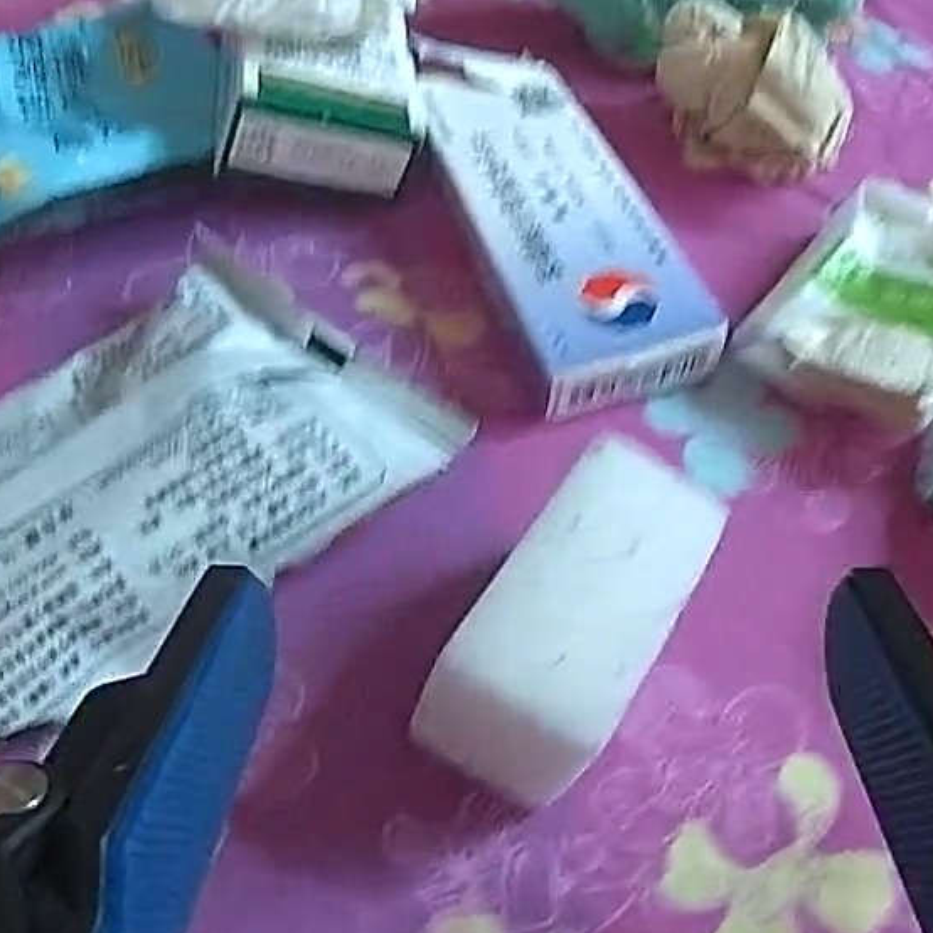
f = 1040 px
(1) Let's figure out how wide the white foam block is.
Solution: 2.9 cm
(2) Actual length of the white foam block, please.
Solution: 6.6 cm
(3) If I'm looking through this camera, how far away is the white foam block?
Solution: 15.4 cm
